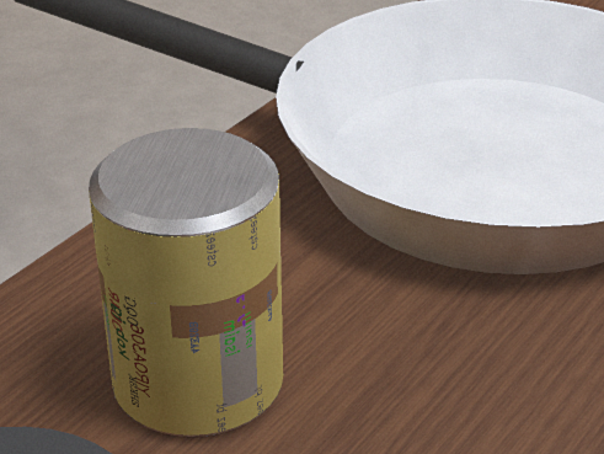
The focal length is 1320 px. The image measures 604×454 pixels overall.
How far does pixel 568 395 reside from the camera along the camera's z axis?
57.0 cm

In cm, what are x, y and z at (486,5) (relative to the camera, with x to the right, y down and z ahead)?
(11.0, -13.2, 78.9)

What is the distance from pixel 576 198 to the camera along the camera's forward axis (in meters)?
0.687

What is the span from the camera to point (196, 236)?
488 mm

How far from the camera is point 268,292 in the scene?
0.526m

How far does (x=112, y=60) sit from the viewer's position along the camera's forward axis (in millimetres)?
2699

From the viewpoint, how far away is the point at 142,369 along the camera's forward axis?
53.1 centimetres

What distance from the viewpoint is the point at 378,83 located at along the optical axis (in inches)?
30.49

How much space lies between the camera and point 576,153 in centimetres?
72.4

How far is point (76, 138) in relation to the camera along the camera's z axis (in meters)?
2.451

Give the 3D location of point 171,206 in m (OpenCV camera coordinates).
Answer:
(-0.049, -0.008, 0.495)
